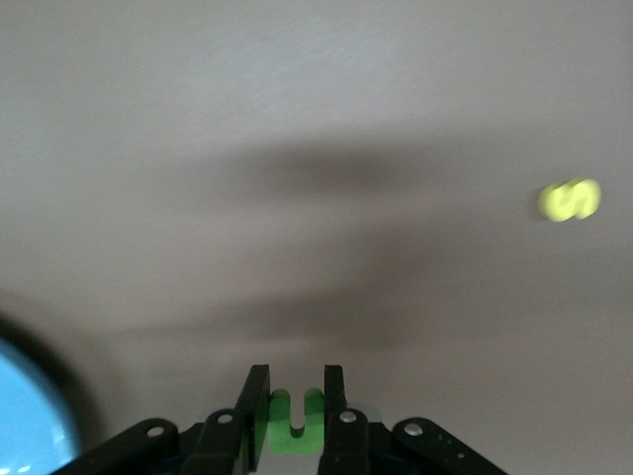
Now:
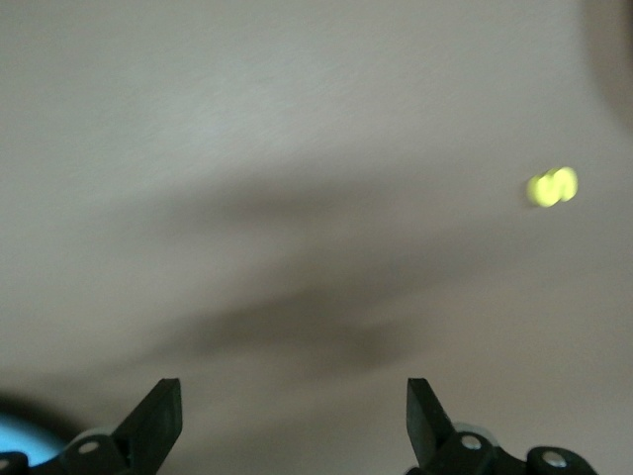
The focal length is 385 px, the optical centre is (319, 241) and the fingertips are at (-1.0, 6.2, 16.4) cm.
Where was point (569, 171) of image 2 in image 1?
[592, 185]
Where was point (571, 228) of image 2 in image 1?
[582, 248]
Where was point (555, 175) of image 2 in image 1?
[575, 186]
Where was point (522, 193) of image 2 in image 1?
[533, 201]
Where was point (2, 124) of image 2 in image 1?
out of view
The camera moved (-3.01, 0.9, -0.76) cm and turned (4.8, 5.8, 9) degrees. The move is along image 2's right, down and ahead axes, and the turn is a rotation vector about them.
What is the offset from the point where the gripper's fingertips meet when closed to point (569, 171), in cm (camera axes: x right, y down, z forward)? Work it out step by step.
Same point in image 1: (592, 185)
Lens distortion: small
With the camera's turn undone = (592, 185) rotated by (-4.8, -5.8, -9) degrees = (526, 184)
Shift in x = 526 - 569 = -43 px
Pixels from centre = 526 - 319 = 207 px
Depth = (focal length * move right - pixels from centre * move ahead) / shift = (385 * (-3.01) - 207 * (-0.76)) / (-43) = (-1158.85 - (-157.32)) / (-43) = -1001.53 / (-43) = 23.3 cm
Right of the camera ≈ 15.3 cm
Down from the camera ≈ -4.3 cm
From the fingertips = (right, down, depth) - fingertips = (15.3, -4.3, 23.3) - (-1.0, 6.2, 16.4) = (16.3, -10.5, 6.9) cm
Between the fingers? no
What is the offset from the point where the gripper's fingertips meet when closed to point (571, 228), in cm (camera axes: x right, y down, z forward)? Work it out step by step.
Same point in image 1: (582, 248)
Lens distortion: small
With the camera's turn undone = (582, 248) rotated by (-4.8, -5.8, -9) degrees = (529, 243)
Shift in x = 529 - 571 = -42 px
Pixels from centre = 529 - 319 = 210 px
Depth = (focal length * move right - pixels from centre * move ahead) / shift = (385 * (-3.01) - 210 * (-0.76)) / (-42) = (-1158.85 - (-159.6)) / (-42) = -999.25 / (-42) = 23.8 cm
Right of the camera ≈ 15.8 cm
Down from the camera ≈ -0.9 cm
From the fingertips = (right, down, depth) - fingertips = (15.8, -0.9, 23.8) - (-1.0, 6.2, 16.4) = (16.8, -7.1, 7.4) cm
Between the fingers? no
